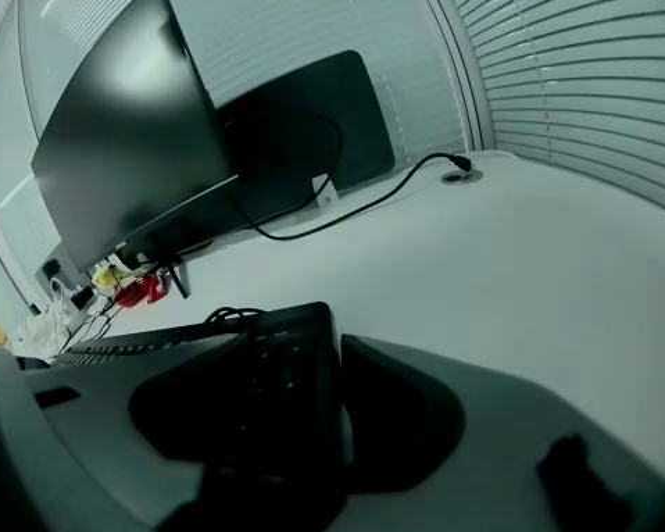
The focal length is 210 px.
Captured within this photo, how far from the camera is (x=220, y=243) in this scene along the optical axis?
41.6 cm

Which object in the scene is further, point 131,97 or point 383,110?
point 383,110

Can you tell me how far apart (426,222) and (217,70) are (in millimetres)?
503

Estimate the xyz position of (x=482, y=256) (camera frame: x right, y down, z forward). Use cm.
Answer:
(13.0, -0.5, 16.8)

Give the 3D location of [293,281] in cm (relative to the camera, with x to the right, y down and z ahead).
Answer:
(-4.2, 1.7, 22.9)

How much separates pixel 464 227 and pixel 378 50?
1.266 ft

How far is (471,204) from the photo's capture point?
23.2cm

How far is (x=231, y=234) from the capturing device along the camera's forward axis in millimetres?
445

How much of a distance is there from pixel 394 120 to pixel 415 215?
0.262m

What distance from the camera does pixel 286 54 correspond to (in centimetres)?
28.4

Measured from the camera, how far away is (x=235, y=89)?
1.031 feet

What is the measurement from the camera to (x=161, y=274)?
1.142 ft

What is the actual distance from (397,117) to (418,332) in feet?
1.384

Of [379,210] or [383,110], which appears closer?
[379,210]

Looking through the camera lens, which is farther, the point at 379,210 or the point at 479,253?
the point at 379,210

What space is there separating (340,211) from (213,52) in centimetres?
44.8

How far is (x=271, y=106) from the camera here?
291mm

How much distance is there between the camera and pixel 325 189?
0.380m

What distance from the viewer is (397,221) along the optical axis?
10.18 inches

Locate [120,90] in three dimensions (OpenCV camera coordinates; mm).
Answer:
(-299, -245, 140)

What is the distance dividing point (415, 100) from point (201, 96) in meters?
0.402
